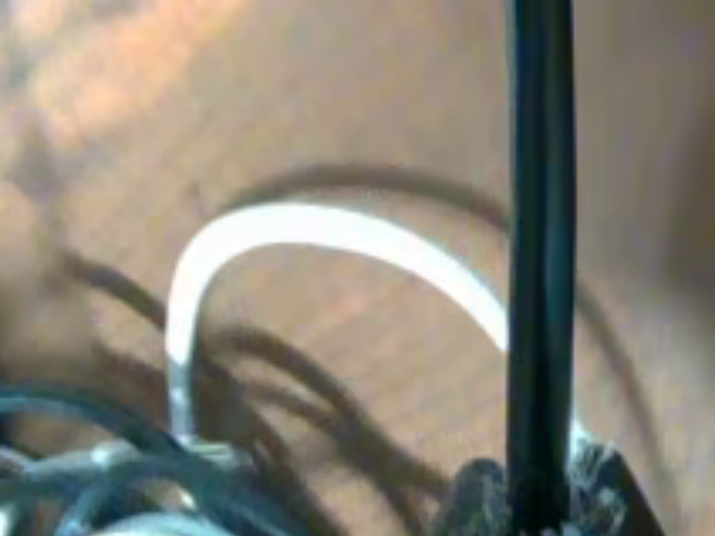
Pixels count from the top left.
The spot at pixel (210, 234) and the spot at pixel (440, 274): which of them is farther from the lens? Answer: spot at pixel (210, 234)
How far is the spot at pixel (220, 89) from where the picture was taken in cm? Number only. Answer: 16.6
Depth comparison between the spot at pixel (639, 453) and the spot at pixel (153, 96): which is farther? Answer: spot at pixel (153, 96)
